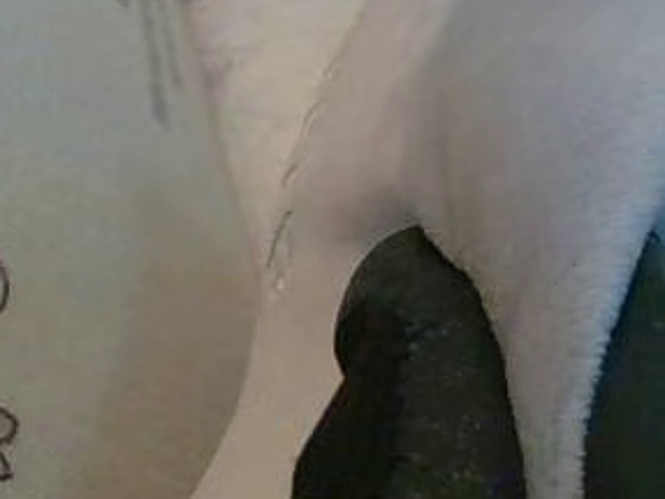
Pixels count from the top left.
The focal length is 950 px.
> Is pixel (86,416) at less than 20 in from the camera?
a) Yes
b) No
a)
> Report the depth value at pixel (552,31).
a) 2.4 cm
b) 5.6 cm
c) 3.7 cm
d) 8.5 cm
d)
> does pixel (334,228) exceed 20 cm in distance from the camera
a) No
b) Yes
a)
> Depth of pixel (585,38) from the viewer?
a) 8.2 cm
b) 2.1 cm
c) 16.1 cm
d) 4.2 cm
a)
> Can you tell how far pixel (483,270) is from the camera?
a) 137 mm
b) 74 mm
b)
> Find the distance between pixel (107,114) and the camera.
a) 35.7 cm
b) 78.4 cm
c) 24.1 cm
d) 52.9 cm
a)
